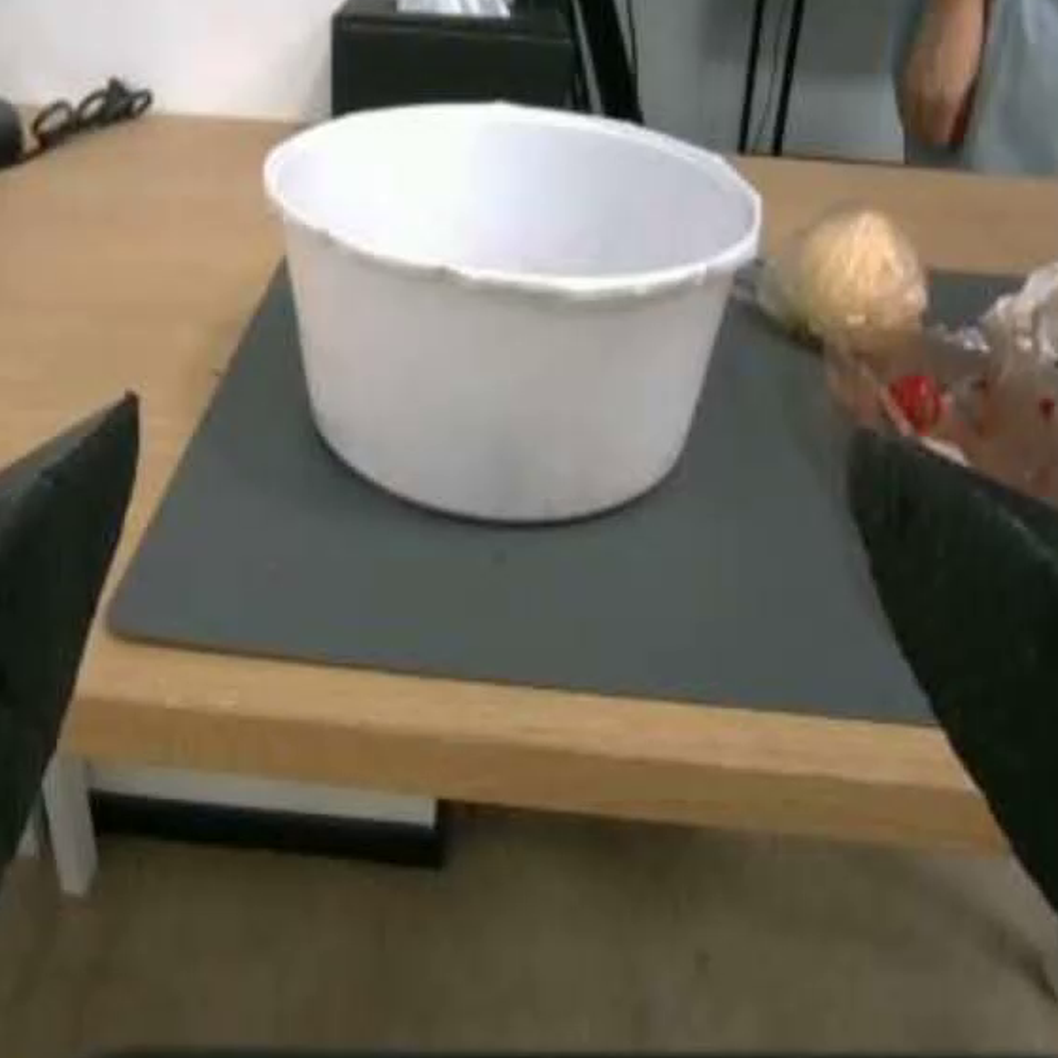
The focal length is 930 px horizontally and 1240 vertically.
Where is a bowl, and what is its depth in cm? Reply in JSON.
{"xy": [509, 310], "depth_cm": 34.0}
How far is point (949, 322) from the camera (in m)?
0.568
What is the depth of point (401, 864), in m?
1.274
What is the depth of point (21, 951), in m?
1.158
